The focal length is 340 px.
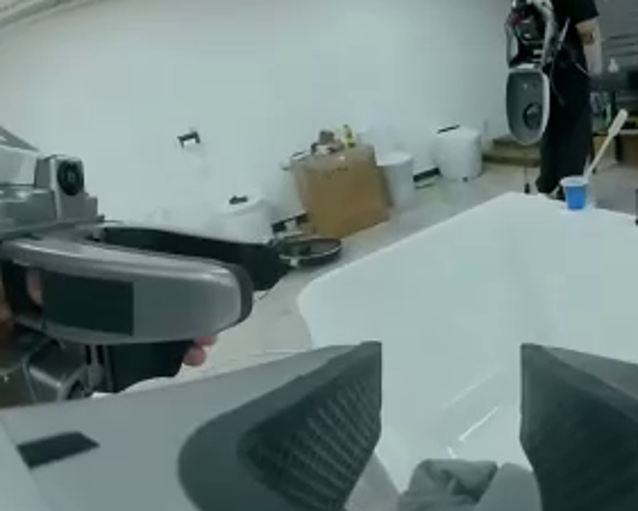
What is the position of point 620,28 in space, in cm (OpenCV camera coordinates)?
(248.2, -192.6, 172.2)

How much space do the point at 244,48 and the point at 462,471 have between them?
3.332 m

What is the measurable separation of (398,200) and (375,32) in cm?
173.8

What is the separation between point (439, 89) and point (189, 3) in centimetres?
261.0

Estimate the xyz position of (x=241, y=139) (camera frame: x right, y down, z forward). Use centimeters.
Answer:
(-73.0, -100.5, 310.4)

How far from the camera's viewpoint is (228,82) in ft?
9.555

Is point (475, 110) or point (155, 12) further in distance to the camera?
point (475, 110)

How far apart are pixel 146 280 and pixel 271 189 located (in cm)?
324.8

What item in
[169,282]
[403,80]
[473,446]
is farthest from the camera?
[403,80]

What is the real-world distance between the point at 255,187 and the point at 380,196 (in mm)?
1225

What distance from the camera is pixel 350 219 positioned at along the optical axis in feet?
8.897

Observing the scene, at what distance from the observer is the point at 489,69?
327.0cm

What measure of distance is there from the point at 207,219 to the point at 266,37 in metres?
1.717

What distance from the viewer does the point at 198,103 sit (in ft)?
9.625

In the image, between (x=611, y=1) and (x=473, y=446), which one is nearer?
(x=473, y=446)

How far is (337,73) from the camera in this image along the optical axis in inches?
119.40

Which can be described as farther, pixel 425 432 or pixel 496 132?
pixel 496 132

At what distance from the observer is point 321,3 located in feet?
9.137

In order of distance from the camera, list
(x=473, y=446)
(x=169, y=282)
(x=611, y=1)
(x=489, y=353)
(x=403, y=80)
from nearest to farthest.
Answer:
(x=169, y=282)
(x=473, y=446)
(x=489, y=353)
(x=611, y=1)
(x=403, y=80)

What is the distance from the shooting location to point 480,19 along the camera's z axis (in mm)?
3053

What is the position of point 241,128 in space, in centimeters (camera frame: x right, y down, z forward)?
(-73.6, -110.1, 307.3)

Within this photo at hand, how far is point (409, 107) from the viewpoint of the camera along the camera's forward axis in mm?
3266

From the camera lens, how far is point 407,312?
2.890 ft
